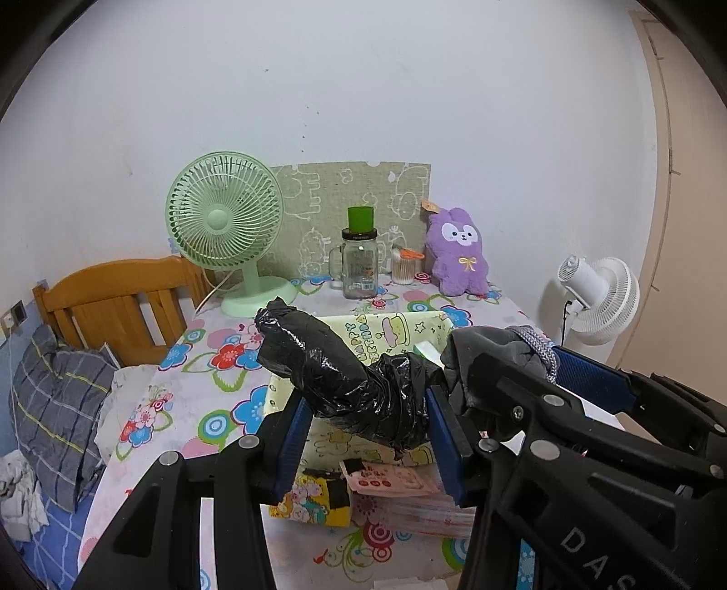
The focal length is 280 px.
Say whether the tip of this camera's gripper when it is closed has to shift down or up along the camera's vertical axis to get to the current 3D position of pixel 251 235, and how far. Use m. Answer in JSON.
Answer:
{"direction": "up", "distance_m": 0.168}

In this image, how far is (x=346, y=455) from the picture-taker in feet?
0.746

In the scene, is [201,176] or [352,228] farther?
[352,228]

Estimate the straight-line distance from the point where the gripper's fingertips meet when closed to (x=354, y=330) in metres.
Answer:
0.203

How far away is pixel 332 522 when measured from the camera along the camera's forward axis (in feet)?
0.629

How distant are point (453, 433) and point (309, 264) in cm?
64.5

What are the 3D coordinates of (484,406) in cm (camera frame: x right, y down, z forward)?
(4.6, 3.5, 9.9)

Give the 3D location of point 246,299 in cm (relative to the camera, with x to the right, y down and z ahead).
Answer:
(-25.1, -3.8, 54.9)

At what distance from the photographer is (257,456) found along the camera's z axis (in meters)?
0.070

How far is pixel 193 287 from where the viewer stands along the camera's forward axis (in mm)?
618

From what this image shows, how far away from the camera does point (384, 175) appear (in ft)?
1.937

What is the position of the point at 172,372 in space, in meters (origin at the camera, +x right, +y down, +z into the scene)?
(-0.316, 0.091, 0.371)

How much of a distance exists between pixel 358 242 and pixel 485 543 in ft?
1.710

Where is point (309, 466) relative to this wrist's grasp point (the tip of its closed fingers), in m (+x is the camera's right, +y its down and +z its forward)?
(-0.052, 0.102, 0.097)

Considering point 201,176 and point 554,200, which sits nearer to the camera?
point 201,176

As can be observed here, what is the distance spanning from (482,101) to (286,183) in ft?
1.753

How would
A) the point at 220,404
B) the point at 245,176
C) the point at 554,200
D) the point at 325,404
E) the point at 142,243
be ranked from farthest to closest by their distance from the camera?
the point at 554,200
the point at 142,243
the point at 245,176
the point at 220,404
the point at 325,404

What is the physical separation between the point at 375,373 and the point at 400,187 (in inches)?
23.70

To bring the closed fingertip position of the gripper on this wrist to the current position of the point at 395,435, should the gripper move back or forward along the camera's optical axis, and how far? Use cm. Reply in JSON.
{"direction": "back", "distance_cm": 2.5}

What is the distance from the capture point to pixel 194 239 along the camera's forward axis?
1.296 ft

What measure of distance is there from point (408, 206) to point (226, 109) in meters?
0.510

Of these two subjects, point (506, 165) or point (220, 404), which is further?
point (506, 165)

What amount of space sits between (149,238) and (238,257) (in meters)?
0.397

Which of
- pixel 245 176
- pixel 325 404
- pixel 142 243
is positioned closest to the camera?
pixel 325 404

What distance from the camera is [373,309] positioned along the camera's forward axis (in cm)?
54.4

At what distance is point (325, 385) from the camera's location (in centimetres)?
10.0

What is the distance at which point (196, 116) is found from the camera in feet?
1.446
